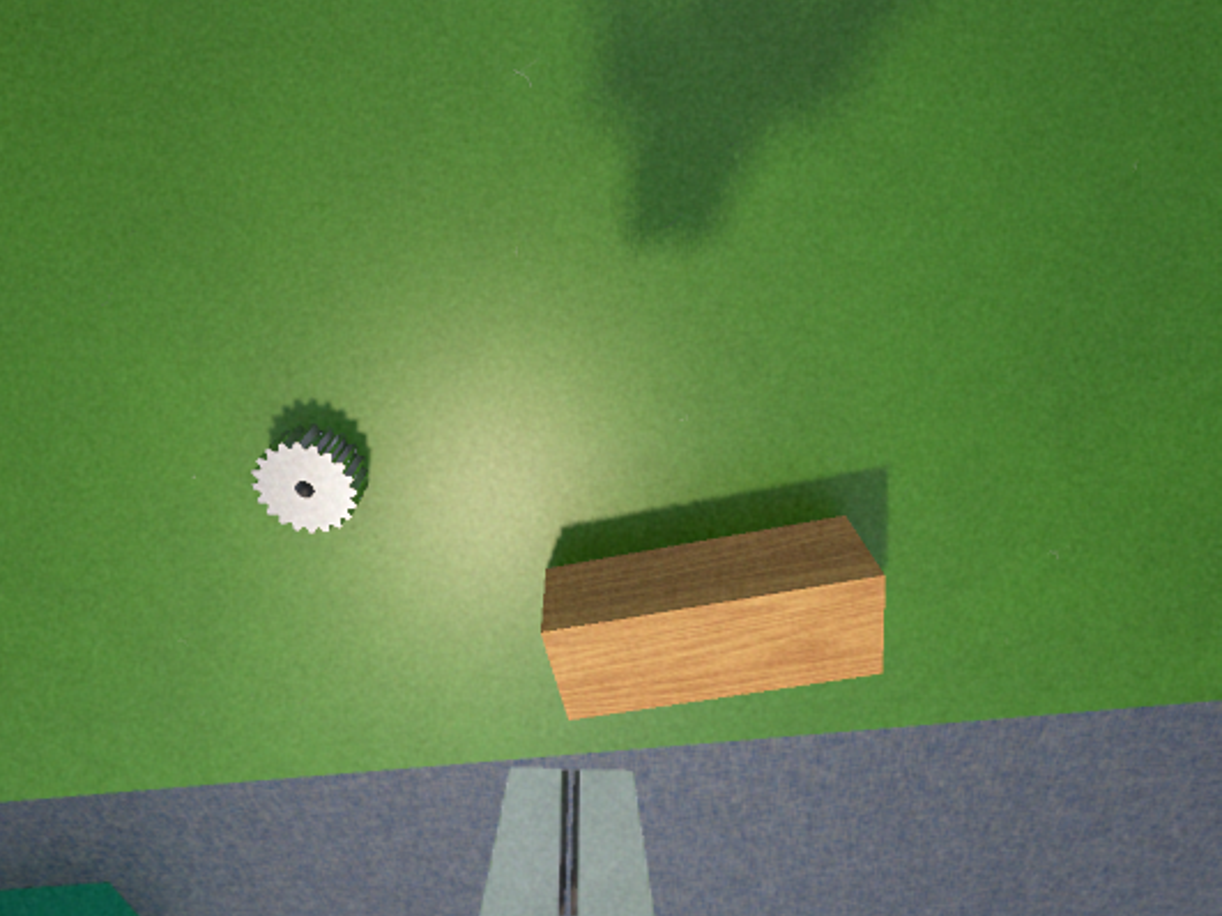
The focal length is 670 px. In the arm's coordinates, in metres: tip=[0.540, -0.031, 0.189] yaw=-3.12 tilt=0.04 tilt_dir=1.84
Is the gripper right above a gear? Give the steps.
Gear: at (318, 466)
Where the gripper would land: (575, 471)
Gap right in the picture ≈ -0.081 m
Gap up in the picture ≈ 0.008 m
Picture right, in the arm's axes = (cos(yaw), sin(yaw)) = (cos(-3.12), sin(-3.12)) = (-1.000, -0.022)
Picture up, in the arm's axes = (-sin(yaw), cos(yaw)) = (0.022, -1.000)
Move = gap right · picture right + gap up · picture up = -0.081 · (-1.000, -0.022) + 0.008 · (0.022, -1.000) = (0.081, -0.006) m
Target = tip + move = (0.540, -0.031) + (0.081, -0.006) = (0.621, -0.037) m
Length of the move = √(0.081² + (-0.006)²) = 0.081 m
Lined up (within 0.02 m)? 0.081 ≥ 0.02, so no
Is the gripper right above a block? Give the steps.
Block: at (714, 617)
Where the gripper would land: (575, 471)
Gap right in the picture ≈ 0.046 m
Gap up in the picture ≈ -0.033 m
Picture right, in the arm's axes = (cos(yaw), sin(yaw)) = (cos(-3.12), sin(-3.12)) = (-1.000, -0.022)
Picture up, in the arm's axes = (-sin(yaw), cos(yaw)) = (0.022, -1.000)
Move = gap right · picture right + gap up · picture up = 0.046 · (-1.000, -0.022) + (-0.033) · (0.022, -1.000) = (-0.047, 0.032) m
Target = tip + move = (0.540, -0.031) + (-0.047, 0.032) = (0.493, 0.001) m
Length of the move = √((-0.047)² + 0.032²) = 0.057 m
Lined up (within 0.02 m)? 0.057 ≥ 0.02, so no
